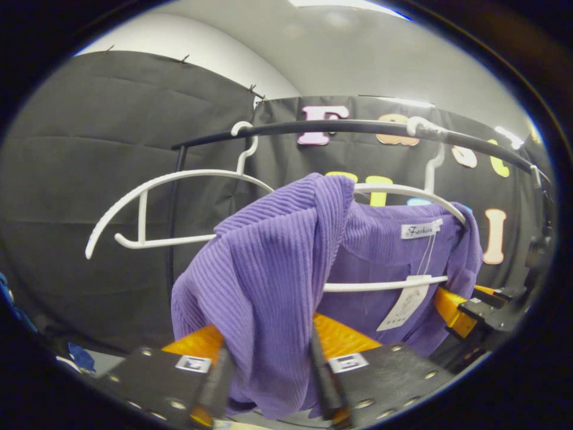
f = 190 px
Locate the black rail with one point. Answer in JSON.
Answer:
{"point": [337, 126]}
Guess how far the spot at pixel (246,189) is from the lens. Report lengths in cm. Answer in JSON.
Answer:
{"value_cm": 102.2}
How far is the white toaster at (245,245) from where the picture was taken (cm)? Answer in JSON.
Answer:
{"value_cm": null}
I want the one farther from the camera, the spot at pixel (165,200) or the spot at pixel (369,314). Answer in JSON.
Answer:
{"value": "spot at pixel (165,200)"}
need distance the spot at pixel (145,103) to the paper tag at (406,303)
Report lengths in cm. Answer in JSON.
Answer:
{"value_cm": 119.8}
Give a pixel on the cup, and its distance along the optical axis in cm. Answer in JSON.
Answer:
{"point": null, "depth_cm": null}
